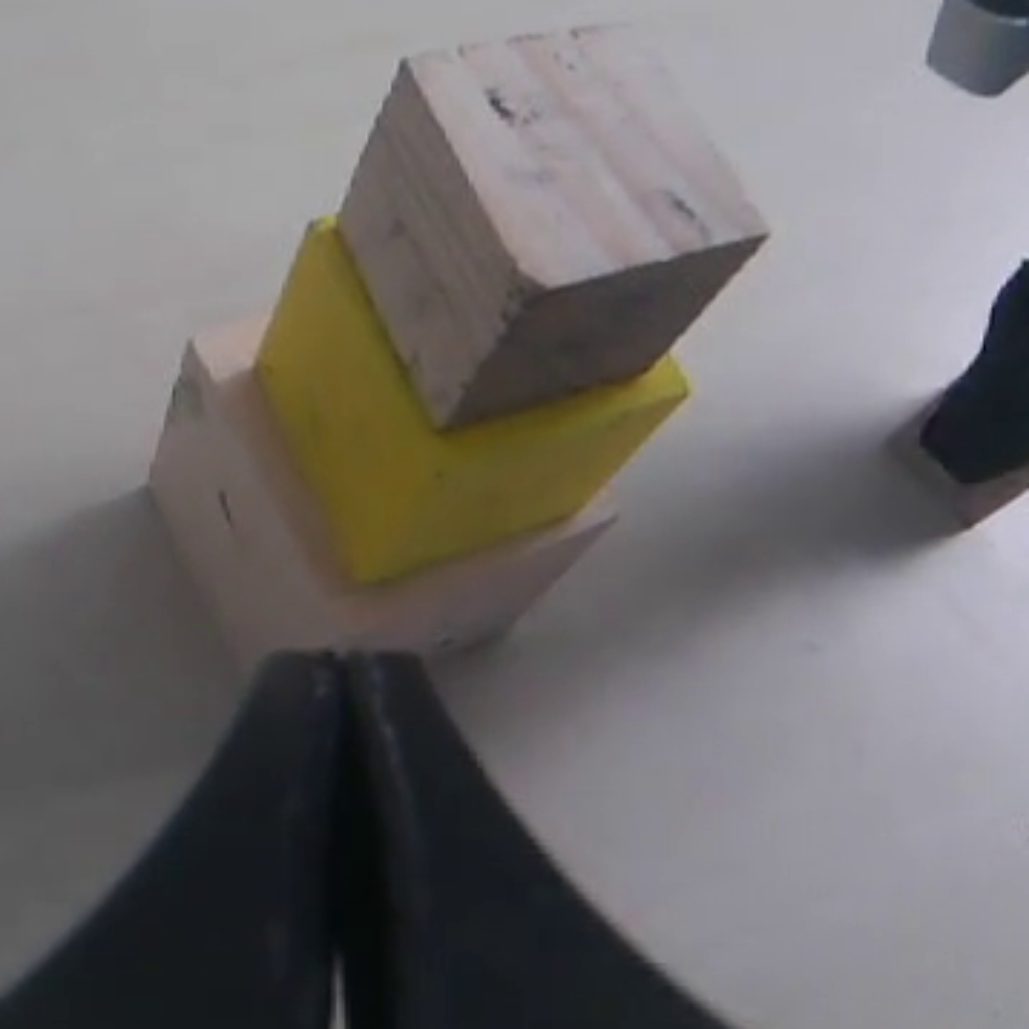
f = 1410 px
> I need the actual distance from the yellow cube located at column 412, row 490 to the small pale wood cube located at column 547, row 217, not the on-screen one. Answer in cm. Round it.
6 cm
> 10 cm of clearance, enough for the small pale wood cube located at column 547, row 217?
yep
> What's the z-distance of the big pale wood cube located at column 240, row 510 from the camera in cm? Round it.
34 cm
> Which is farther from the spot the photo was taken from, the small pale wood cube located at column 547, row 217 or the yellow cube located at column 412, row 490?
the yellow cube
